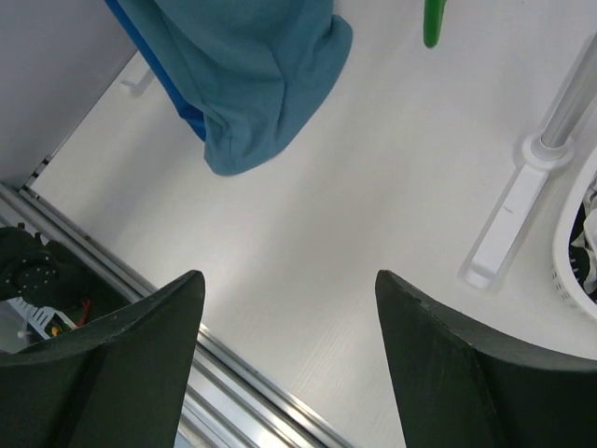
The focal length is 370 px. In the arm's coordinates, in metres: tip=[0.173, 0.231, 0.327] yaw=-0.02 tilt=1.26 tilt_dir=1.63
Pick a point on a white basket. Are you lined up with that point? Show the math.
White basket: at (566, 285)
Spot straight below the gripper: (355, 339)
Gap right in the picture ≈ 0.198 m
Gap up in the picture ≈ 0.035 m
Picture right, in the arm's axes = (cos(yaw), sin(yaw)) = (cos(-0.02), sin(-0.02)) = (1.000, -0.020)
Picture up, in the arm's axes = (-sin(yaw), cos(yaw)) = (0.020, 1.000)
Move = gap right × picture right + gap up × picture up = 0.198 × (1.000, -0.020) + 0.035 × (0.020, 1.000) = (0.199, 0.031) m
Goal = tip + move = (0.173, 0.231) + (0.199, 0.031) = (0.372, 0.262) m
Length of the move = √(0.199² + 0.031²) = 0.201 m
Lined up (within 0.02 m)? 0.201 ≥ 0.02, so no
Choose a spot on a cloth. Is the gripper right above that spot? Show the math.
Cloth: at (256, 64)
Spot straight below the gripper: (355, 339)
Gap right in the picture ≈ -0.109 m
Gap up in the picture ≈ 0.362 m
Picture right, in the arm's axes = (cos(yaw), sin(yaw)) = (cos(-0.02), sin(-0.02)) = (1.000, -0.020)
Picture up, in the arm's axes = (-sin(yaw), cos(yaw)) = (0.020, 1.000)
Move = gap right × picture right + gap up × picture up = -0.109 × (1.000, -0.020) + 0.362 × (0.020, 1.000) = (-0.102, 0.364) m
Goal = tip + move = (0.173, 0.231) + (-0.102, 0.364) = (0.071, 0.595) m
Length of the move = √((-0.102)² + 0.364²) = 0.378 m
Lined up (within 0.02 m)? 0.378 ≥ 0.02, so no
